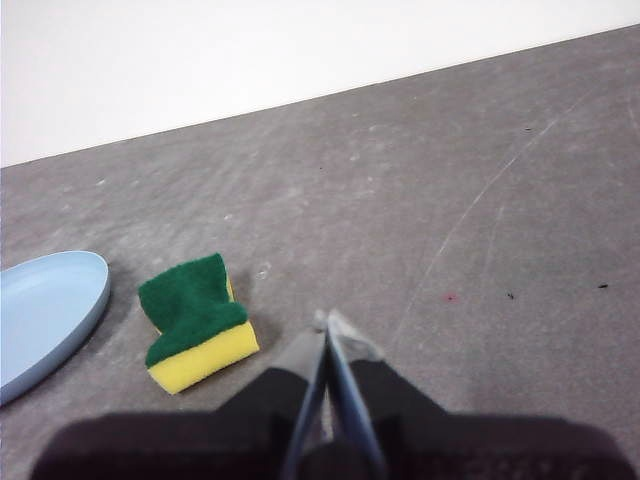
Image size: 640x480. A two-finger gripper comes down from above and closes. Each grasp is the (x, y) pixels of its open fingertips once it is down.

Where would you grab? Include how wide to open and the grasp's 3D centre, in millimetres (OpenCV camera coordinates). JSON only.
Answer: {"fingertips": [[142, 389], [260, 315]], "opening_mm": 89, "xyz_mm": [-84, 77, 309]}

